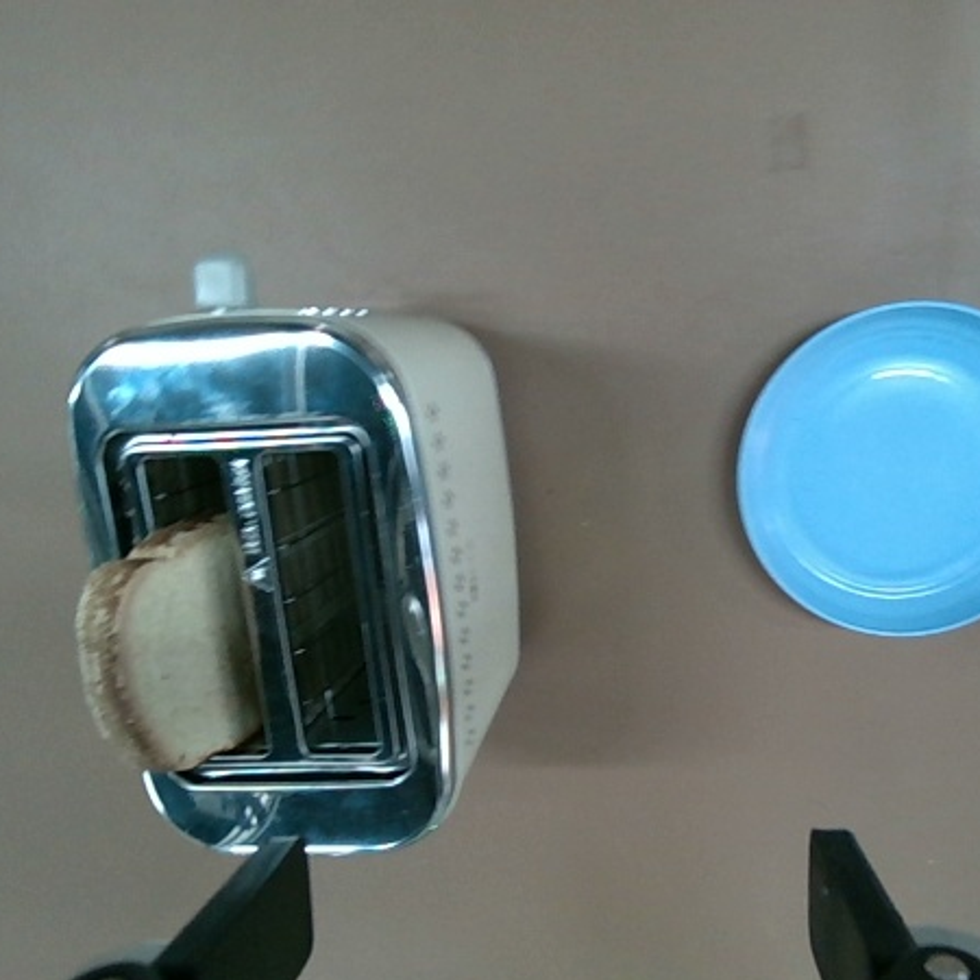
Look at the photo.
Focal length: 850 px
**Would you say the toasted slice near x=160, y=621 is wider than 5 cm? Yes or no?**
yes

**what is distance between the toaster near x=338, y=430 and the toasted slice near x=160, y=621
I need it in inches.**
4.2 in

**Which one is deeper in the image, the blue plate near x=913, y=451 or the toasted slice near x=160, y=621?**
the blue plate

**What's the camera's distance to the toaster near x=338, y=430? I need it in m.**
0.340 m

